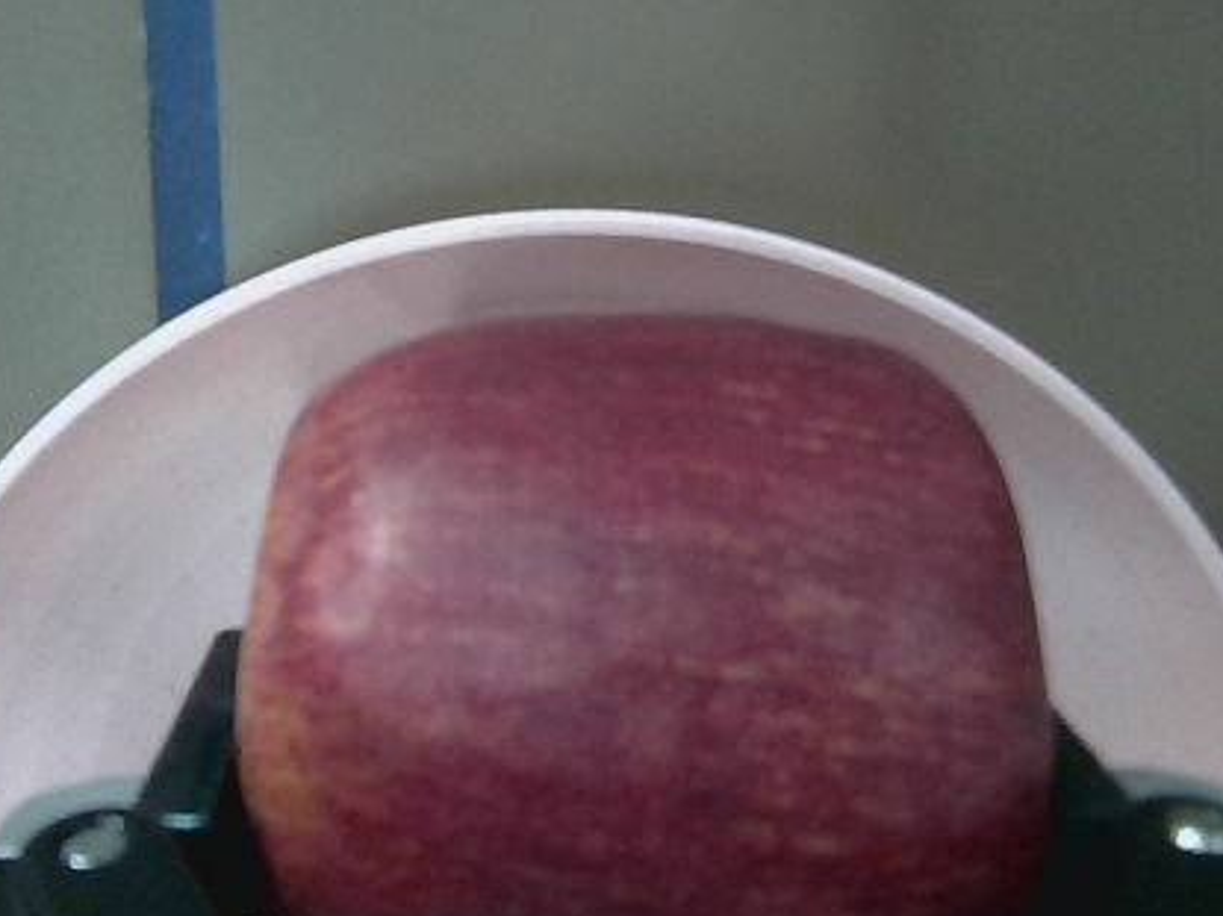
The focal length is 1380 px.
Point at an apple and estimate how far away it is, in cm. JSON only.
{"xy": [643, 720], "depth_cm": 10.6}
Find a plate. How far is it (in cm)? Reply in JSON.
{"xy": [69, 602], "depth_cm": 19.2}
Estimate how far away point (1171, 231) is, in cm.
19.7
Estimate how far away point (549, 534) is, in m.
0.112
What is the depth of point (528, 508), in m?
0.114
